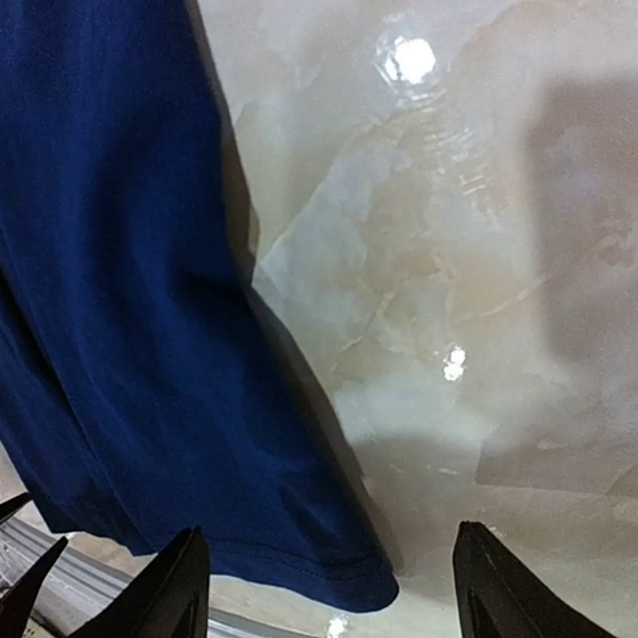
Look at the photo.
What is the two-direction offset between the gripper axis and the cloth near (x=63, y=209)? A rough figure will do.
80 mm to the left / 67 mm up
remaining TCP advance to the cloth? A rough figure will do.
Roughly 59 mm
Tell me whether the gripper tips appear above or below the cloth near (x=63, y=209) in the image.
Below
